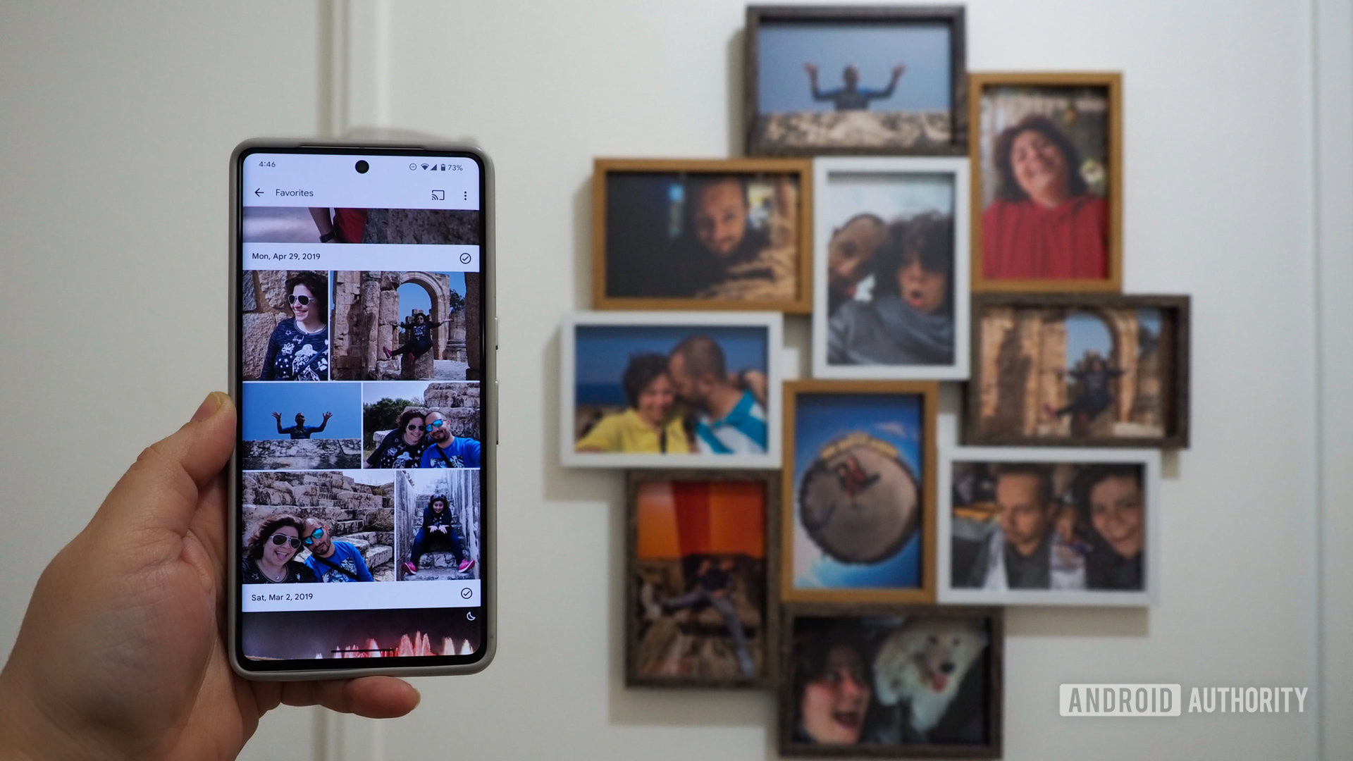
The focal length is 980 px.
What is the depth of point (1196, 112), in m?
0.775
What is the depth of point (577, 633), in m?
0.769
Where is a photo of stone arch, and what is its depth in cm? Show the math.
Position in the image: (1079, 371)
Edge pixels: (973, 371), (1187, 368)
Apparent size = √((1187 − 973)² + (371 − 368)²) = 214 px
Real size ≈ 16.7 cm
Depth = focal length × real size / apparent size = 980 × 16.7 / 214 = 76.5 cm
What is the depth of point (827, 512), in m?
0.764
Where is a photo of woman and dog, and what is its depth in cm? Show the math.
Position in the image: (892, 683)
Edge pixels: (781, 688), (998, 672)
Apparent size = √((998 − 781)² + (688 − 672)²) = 218 px
Real size ≈ 17.0 cm
Depth = focal length × real size / apparent size = 980 × 17.0 / 218 = 76.4 cm
